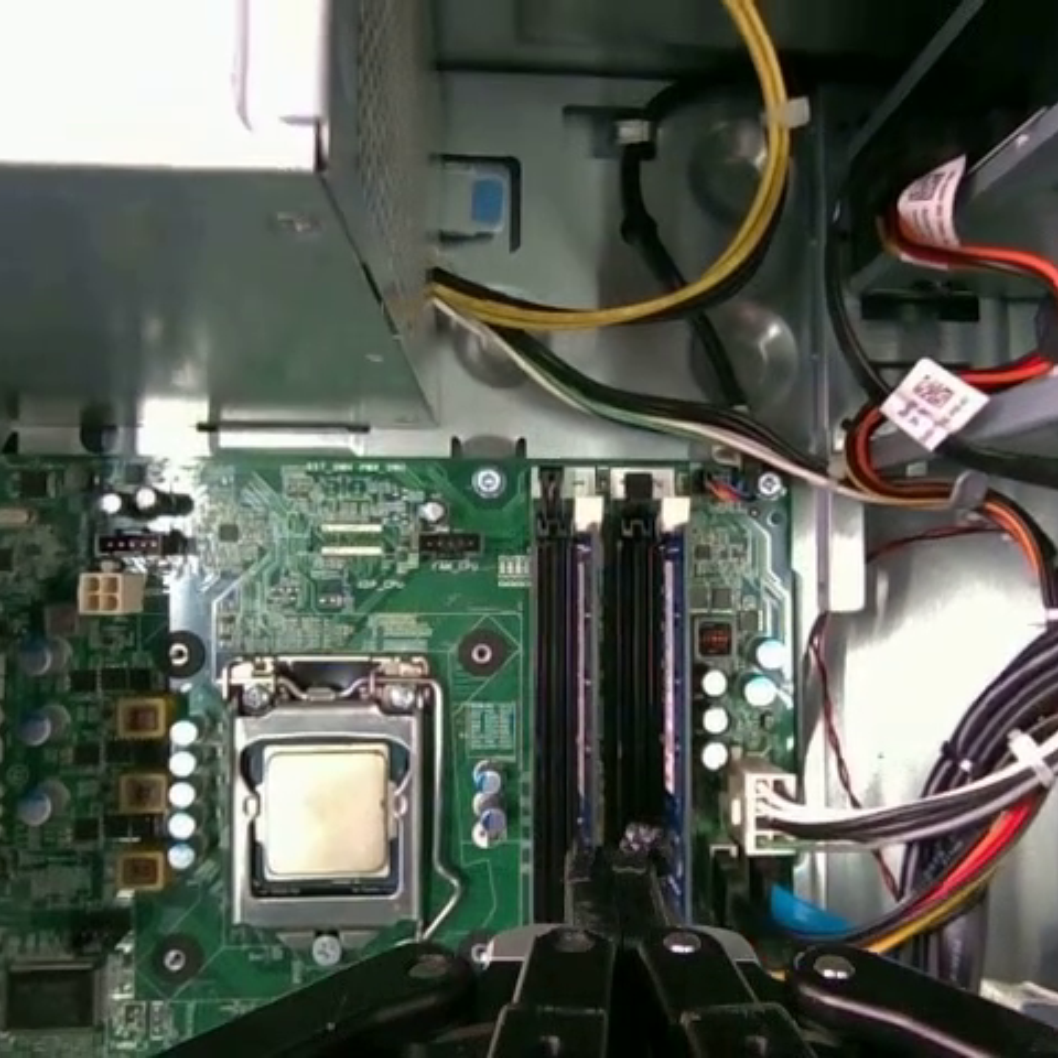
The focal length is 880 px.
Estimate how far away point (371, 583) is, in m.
0.221
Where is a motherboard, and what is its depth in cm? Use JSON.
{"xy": [219, 728], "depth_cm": 21.5}
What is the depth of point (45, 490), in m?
0.216
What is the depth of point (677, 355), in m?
0.239
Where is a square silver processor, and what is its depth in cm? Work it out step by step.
Position in the image: (322, 825)
Edge pixels: (324, 746), (324, 880)
Apparent span = 880 - 746 = 134 px
Real span ~ 3.3 cm
Distance from the camera = focal length * real span / apparent span = 880 * 3.3 / 134 = 21.7 cm
